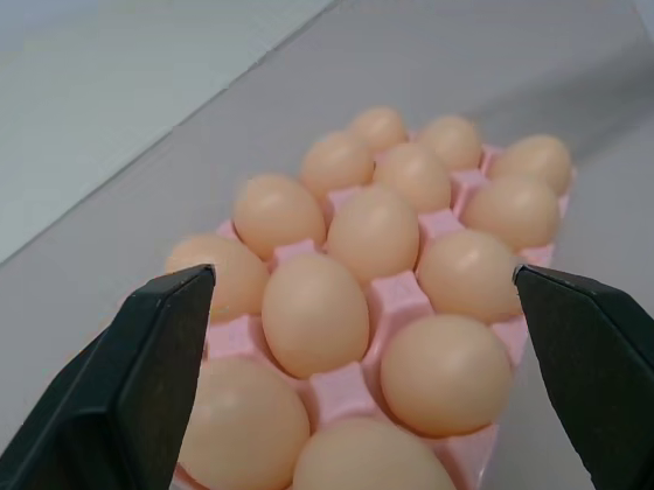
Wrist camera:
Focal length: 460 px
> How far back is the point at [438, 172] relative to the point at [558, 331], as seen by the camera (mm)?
134 mm
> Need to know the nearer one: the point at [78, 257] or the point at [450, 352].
the point at [450, 352]
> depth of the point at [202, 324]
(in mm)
94 mm
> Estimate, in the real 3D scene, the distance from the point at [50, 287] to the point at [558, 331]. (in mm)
237 mm
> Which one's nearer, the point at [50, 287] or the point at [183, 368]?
the point at [183, 368]
